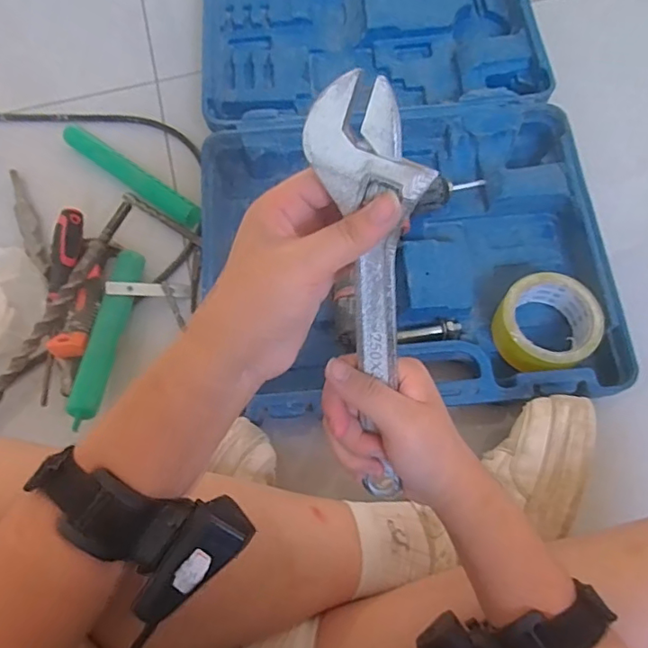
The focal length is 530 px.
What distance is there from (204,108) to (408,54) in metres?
0.30

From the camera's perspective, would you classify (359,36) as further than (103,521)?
Yes

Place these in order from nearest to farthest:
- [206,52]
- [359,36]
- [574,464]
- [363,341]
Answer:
1. [363,341]
2. [574,464]
3. [206,52]
4. [359,36]

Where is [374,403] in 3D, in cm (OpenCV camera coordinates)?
(2.8, 4.5, 29.5)

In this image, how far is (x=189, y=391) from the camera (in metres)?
0.26

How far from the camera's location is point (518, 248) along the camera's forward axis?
25.12 inches

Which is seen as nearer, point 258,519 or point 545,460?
point 258,519

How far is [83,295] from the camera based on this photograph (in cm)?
60.0

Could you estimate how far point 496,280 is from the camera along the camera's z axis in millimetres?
622

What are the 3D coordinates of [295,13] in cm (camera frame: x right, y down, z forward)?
(-3.9, -43.0, 76.4)

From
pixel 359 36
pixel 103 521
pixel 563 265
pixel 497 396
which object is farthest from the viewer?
pixel 359 36

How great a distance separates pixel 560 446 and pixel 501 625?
19.8 centimetres

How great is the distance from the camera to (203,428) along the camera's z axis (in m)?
0.27

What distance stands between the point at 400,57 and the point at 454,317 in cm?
40.6

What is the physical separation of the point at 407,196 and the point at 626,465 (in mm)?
449

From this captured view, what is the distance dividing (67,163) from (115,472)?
584 mm

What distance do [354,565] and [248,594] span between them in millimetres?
86

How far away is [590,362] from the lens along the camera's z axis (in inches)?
22.39

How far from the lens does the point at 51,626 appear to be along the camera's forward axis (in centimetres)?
25.7

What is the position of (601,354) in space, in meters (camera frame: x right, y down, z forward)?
(0.294, 0.033, 0.562)

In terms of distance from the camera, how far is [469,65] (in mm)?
722

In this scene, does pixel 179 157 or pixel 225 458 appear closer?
pixel 225 458

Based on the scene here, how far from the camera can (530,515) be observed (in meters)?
0.43
